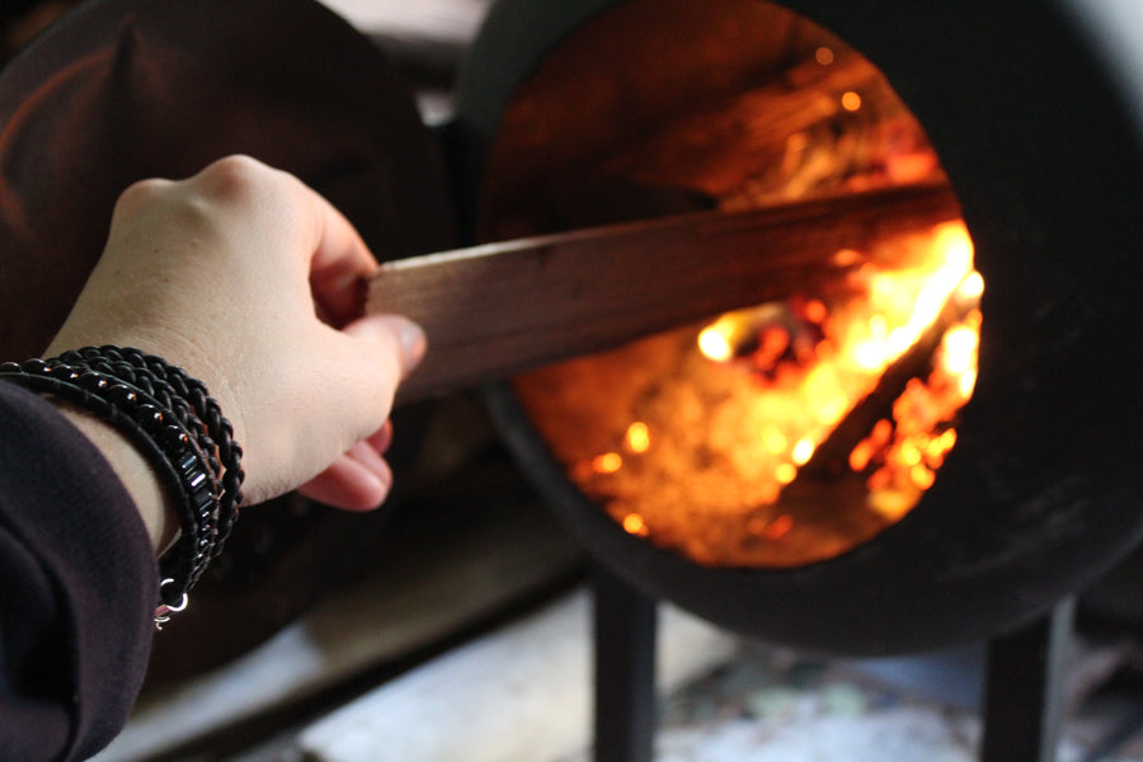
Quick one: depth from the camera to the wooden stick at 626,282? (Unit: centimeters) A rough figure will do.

About 65 centimeters

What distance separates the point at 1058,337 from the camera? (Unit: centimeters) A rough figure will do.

About 57 centimeters

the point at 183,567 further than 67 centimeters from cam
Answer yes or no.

No

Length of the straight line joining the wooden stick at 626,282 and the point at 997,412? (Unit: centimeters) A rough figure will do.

About 16 centimeters

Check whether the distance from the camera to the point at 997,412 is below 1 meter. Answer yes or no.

Yes

